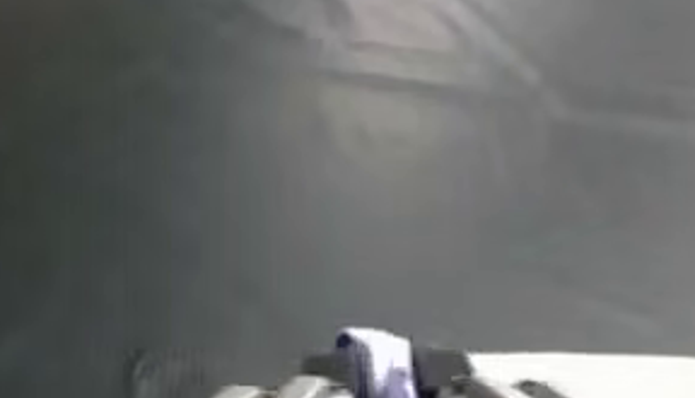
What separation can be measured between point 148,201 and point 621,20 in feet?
1.086

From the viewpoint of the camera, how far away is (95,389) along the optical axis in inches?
8.96

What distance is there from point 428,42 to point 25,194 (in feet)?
0.730

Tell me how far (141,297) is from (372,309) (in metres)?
0.076

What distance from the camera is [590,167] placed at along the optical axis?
359 mm

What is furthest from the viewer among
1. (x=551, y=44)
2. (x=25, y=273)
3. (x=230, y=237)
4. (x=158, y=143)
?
(x=551, y=44)

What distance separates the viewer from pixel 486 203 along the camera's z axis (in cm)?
32.5

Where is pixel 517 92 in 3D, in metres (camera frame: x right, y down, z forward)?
(0.085, -0.053, 0.396)

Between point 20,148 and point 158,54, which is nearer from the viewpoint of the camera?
point 20,148

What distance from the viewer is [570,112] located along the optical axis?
15.43 inches

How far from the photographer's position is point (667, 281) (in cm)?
31.1

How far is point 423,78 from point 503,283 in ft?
0.438

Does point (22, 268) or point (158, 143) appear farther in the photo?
point (158, 143)

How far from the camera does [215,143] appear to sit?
0.321 metres

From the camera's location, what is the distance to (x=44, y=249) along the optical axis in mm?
263

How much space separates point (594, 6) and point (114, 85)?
30.7cm

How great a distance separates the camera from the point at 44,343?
23.6cm

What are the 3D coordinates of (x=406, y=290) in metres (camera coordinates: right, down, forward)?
(0.021, 0.032, 0.280)

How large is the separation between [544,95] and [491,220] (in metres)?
0.111

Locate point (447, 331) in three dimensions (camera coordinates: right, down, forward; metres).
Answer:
(0.034, 0.045, 0.269)

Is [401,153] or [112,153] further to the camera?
[401,153]

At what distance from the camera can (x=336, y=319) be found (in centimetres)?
26.4

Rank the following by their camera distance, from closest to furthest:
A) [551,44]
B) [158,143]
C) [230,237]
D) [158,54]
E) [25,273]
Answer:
[25,273]
[230,237]
[158,143]
[158,54]
[551,44]
